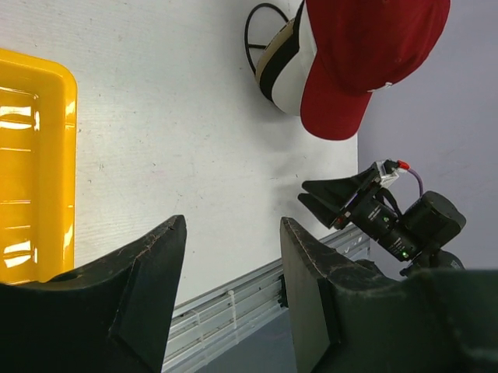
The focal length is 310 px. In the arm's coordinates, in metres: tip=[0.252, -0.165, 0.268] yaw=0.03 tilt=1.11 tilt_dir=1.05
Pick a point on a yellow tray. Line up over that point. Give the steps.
Yellow tray: pixel (36, 87)
Going straight down, the gripper lands at: (67, 201)
Error right in the picture ≈ -0.036 m
Error up in the picture ≈ 0.104 m
Picture right, in the arm's axes = (cos(yaw), sin(yaw)) = (cos(0.03), sin(0.03)) = (1.000, 0.030)
Picture up, in the arm's axes = (-sin(yaw), cos(yaw)) = (-0.030, 1.000)
Move = error right × picture right + error up × picture up = -0.036 × (1.000, 0.030) + 0.104 × (-0.030, 1.000) = (-0.039, 0.103) m
New position = tip + move = (0.252, -0.165) + (-0.039, 0.103) = (0.213, -0.062) m
Distance to move = √((-0.039)² + 0.103²) = 0.110 m
Lined up before moving (within 0.02 m)? 0.110 ≥ 0.02, so no
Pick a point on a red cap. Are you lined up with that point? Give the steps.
Red cap: pixel (372, 42)
Going straight down, the gripper lands at: (67, 201)
Error right in the picture ≈ 0.231 m
Error up in the picture ≈ 0.173 m
Picture right, in the arm's axes = (cos(yaw), sin(yaw)) = (cos(0.03), sin(0.03)) = (1.000, 0.030)
Picture up, in the arm's axes = (-sin(yaw), cos(yaw)) = (-0.030, 1.000)
Move = error right × picture right + error up × picture up = 0.231 × (1.000, 0.030) + 0.173 × (-0.030, 1.000) = (0.226, 0.180) m
New position = tip + move = (0.252, -0.165) + (0.226, 0.180) = (0.478, 0.015) m
Distance to move = √(0.226² + 0.180²) = 0.289 m
Lined up (within 0.02 m)? 0.289 ≥ 0.02, so no
